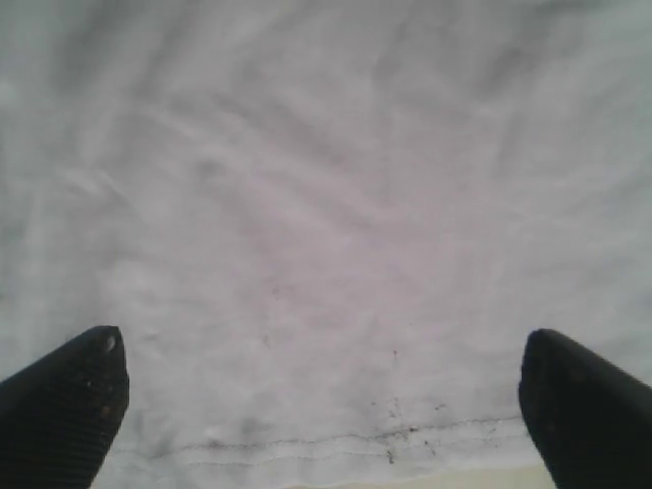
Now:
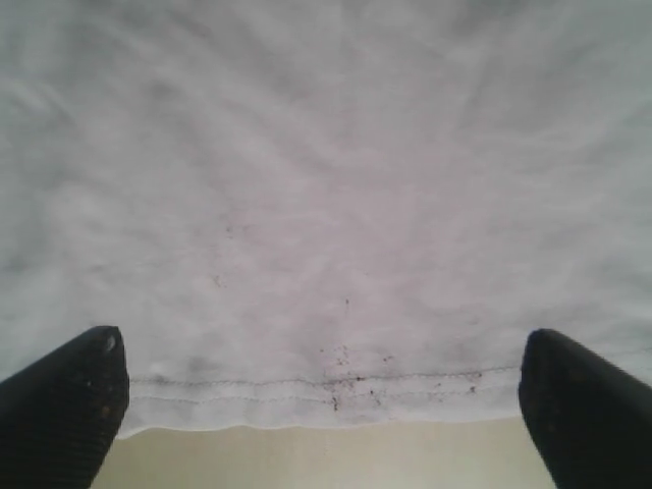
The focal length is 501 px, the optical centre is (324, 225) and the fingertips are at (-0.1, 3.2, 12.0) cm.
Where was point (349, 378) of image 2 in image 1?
[402, 429]
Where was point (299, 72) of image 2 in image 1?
[335, 141]
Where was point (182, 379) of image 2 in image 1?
[236, 442]
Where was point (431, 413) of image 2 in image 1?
[487, 459]
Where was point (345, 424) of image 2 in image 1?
[401, 477]
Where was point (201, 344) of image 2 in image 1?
[253, 406]
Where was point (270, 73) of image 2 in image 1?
[308, 144]
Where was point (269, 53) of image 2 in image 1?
[306, 126]
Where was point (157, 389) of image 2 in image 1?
[211, 454]
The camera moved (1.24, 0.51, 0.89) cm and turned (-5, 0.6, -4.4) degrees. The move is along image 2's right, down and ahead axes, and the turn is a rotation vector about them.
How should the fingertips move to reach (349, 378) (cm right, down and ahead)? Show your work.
Same point in image 1: (402, 429)
Lens distortion: small
With the camera's turn undone = (402, 429) rotated by (5, -0.6, 4.4) degrees = (381, 384)
Shift in x = 381 - 349 = 32 px
Pixels from centre = 381 - 324 = 57 px
Depth = (focal length * move right - pixels from centre * move ahead) / shift = (501 * 1.24 - 57 * 0.89) / 32 = (621.24 - 50.73) / 32 = 570.51 / 32 = 17.8 cm
Right of the camera = (x - centre x) * depth / focal length = (349 - 324) * 17.8 / 501 = 0.9 cm
Down from the camera = (y - centre y) * depth / focal length = (378 - 225) * 17.8 / 501 = 5.4 cm
From the fingertips = (right, down, depth) - fingertips = (0.9, 5.4, 17.8) - (-0.1, 3.2, 12.0) = (1.0, 2.2, 5.8) cm
Between the fingers? no
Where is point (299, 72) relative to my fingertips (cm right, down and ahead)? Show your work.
Same point in image 1: (335, 141)
Lens distortion: small
With the camera's turn undone = (335, 141) rotated by (5, -0.6, 4.4) degrees = (338, 96)
Shift in x = 338 - 299 = 39 px
Pixels from centre = 338 - 324 = 14 px
Depth = (focal length * move right - pixels from centre * move ahead) / shift = (501 * 1.24 - 14 * 0.89) / 39 = (621.24 - 12.46) / 39 = 608.78 / 39 = 15.6 cm
Right of the camera = (x - centre x) * depth / focal length = (299 - 324) * 15.6 / 501 = -0.8 cm
Down from the camera = (y - centre y) * depth / focal length = (72 - 225) * 15.6 / 501 = -4.8 cm
From the fingertips = (right, down, depth) - fingertips = (-0.8, -4.8, 15.6) - (-0.1, 3.2, 12.0) = (-0.7, -8.0, 3.6) cm
Between the fingers? no
